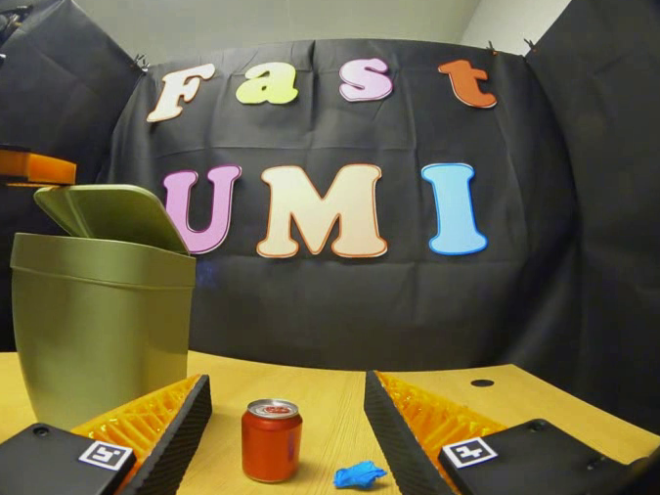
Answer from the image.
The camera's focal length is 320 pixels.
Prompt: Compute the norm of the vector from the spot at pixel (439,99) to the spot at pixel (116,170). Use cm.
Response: About 135.0 centimetres

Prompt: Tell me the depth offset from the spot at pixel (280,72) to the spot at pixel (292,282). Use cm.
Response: About -20.5 centimetres

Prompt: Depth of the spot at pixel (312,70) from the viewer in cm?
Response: About 108.4 centimetres

